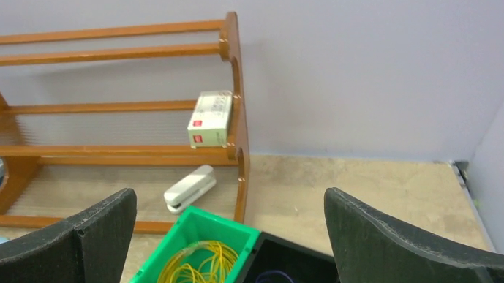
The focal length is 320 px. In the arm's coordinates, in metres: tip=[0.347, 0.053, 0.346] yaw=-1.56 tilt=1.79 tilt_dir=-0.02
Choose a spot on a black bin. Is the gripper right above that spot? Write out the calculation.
Black bin: at (277, 254)
Spot straight below the gripper: below the picture
Error right in the picture ≈ 0.031 m
Error up in the picture ≈ 0.156 m
Picture right, in the arm's axes = (cos(yaw), sin(yaw)) = (cos(-1.56), sin(-1.56)) = (0.011, -1.000)
Picture up, in the arm's axes = (-sin(yaw), cos(yaw)) = (1.000, 0.011)
Move = error right · picture right + error up · picture up = 0.031 · (0.011, -1.000) + 0.156 · (1.000, 0.011) = (0.156, -0.029) m
New position = tip + move = (0.347, 0.053) + (0.156, -0.029) = (0.503, 0.024) m
Distance to move = √(0.156² + (-0.029)²) = 0.159 m
Lined up (within 0.02 m)? 0.159 ≥ 0.02, so no
